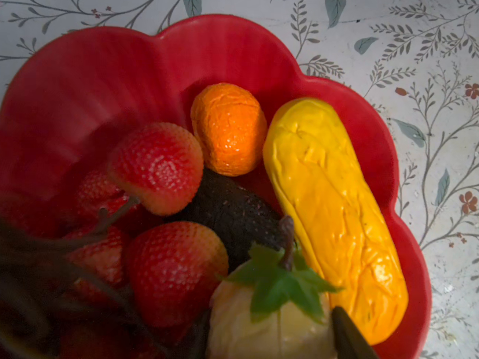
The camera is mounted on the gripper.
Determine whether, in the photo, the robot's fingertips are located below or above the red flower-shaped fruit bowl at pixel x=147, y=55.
Below

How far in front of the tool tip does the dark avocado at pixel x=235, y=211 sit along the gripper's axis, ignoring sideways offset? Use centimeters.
4.8

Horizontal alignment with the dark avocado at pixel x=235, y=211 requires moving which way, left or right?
left

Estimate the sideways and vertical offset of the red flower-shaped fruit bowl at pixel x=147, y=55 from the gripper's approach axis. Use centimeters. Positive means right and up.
[-7.1, 8.4]

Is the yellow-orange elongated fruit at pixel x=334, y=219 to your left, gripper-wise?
No

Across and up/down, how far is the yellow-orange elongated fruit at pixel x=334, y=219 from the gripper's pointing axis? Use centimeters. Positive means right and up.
[3.1, 2.1]

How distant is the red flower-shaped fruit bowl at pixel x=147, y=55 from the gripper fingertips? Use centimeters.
14.8

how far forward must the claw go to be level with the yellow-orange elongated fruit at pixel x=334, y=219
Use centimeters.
3.4

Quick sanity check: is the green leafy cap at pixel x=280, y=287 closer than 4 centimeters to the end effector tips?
Yes

